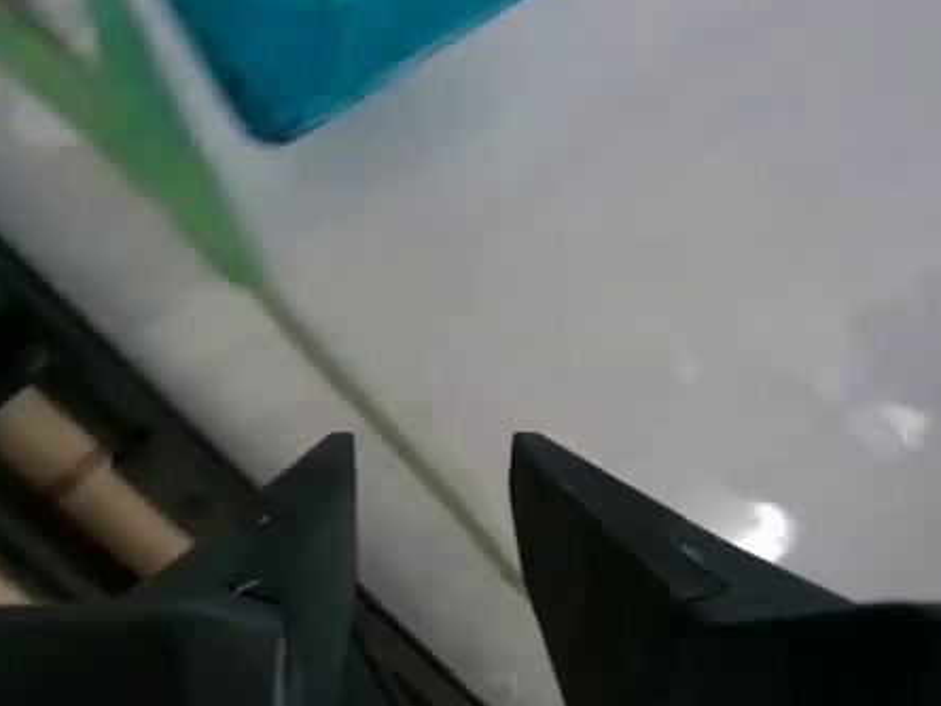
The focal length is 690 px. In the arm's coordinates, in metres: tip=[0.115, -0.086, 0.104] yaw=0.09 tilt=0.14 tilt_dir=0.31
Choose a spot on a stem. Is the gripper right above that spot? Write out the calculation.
Stem: pixel (302, 333)
Going straight down, the gripper lands at: (355, 298)
Error right in the image ≈ -0.017 m
Error up in the image ≈ -0.011 m
Image right, in the arm's axes = (cos(yaw), sin(yaw)) = (cos(0.09), sin(0.09)) = (0.996, 0.090)
Image up, in the arm's axes = (-sin(yaw), cos(yaw)) = (-0.090, 0.996)
Move = error right · image right + error up · image up = -0.017 · (0.996, 0.090) + (-0.011) · (-0.090, 0.996) = (-0.016, -0.012) m
Goal = tip + move = (0.115, -0.086) + (-0.016, -0.012) = (0.099, -0.098) m
Length of the move = √((-0.016)² + (-0.012)²) = 0.02000 m
Lined up (within 0.02 m)? 0.02000 ≥ 0.02, so no
